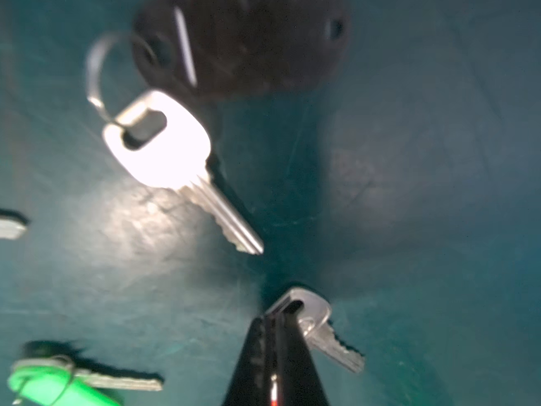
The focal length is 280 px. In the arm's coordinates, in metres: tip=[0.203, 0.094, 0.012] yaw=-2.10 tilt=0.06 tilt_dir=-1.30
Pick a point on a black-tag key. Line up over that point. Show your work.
Black-tag key: pixel (167, 148)
Going straight down, the gripper lands at: (262, 324)
Offset right in the picture ≈ -0.027 m
Offset up in the picture ≈ 0.063 m
Picture right, in the arm's axes = (cos(yaw), sin(yaw)) = (cos(-2.10), sin(-2.10)) = (-0.505, -0.863)
Picture up, in the arm's axes = (-sin(yaw), cos(yaw)) = (0.863, -0.505)
Move = offset right × picture right + offset up × picture up = -0.027 × (-0.505, -0.863) + 0.063 × (0.863, -0.505) = (0.068, -0.009) m
Goal = tip + move = (0.203, 0.094) + (0.068, -0.009) = (0.271, 0.085) m
Length of the move = √(0.068² + (-0.009)²) = 0.069 m
Already lined up (within 0.02 m)? 0.069 ≥ 0.02, so no
